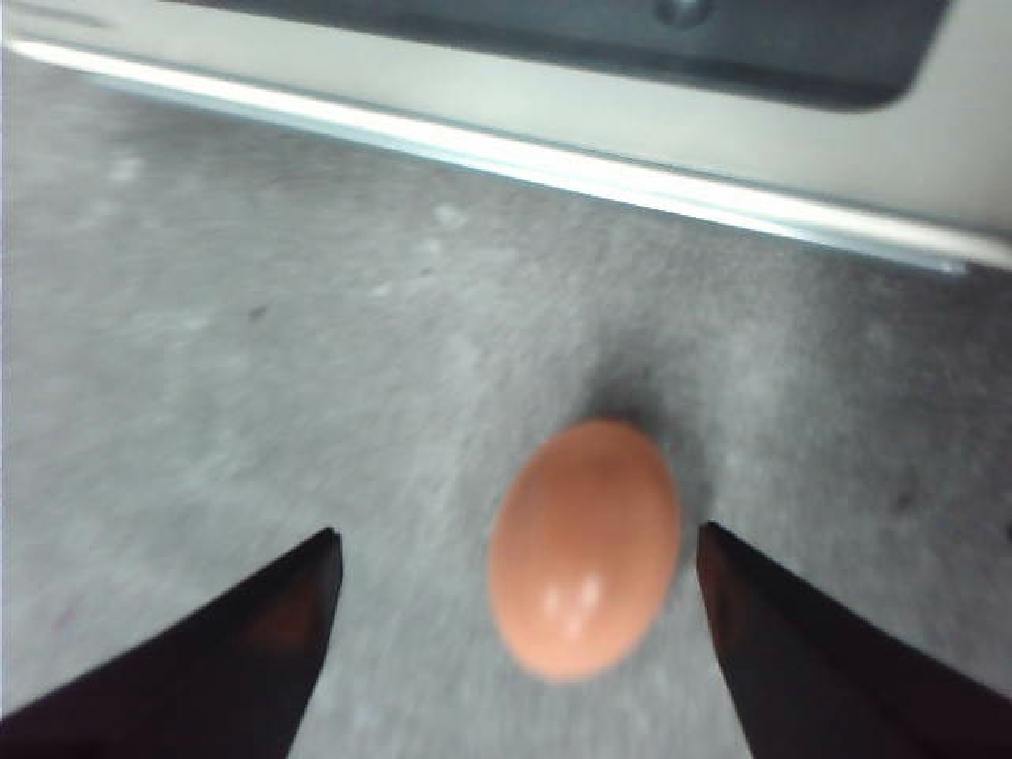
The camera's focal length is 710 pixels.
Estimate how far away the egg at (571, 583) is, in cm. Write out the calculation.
Physical span ≈ 6.0 cm
Opposite edges: (541, 677), (625, 424)
Apparent span = √((625 - 541)² + (677 - 424)²) = 267 px
Depth = focal length · physical span / apparent span = 710 · 6.0 / 267 = 16.0 cm
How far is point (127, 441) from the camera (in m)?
0.230
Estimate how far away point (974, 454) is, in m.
0.173
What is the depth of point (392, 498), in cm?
20.5
